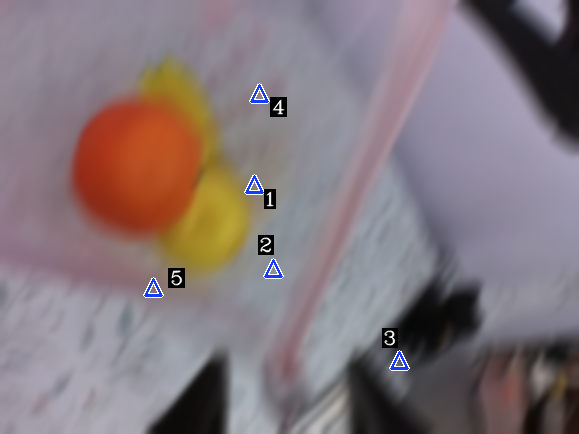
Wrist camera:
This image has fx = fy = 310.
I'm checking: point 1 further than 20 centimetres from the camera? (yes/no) yes
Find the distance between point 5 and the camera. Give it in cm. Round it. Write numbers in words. thirty-one centimetres
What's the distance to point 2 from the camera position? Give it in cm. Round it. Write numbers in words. forty centimetres
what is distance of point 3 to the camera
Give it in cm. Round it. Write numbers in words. forty-eight centimetres
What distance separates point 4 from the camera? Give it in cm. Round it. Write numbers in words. forty-nine centimetres
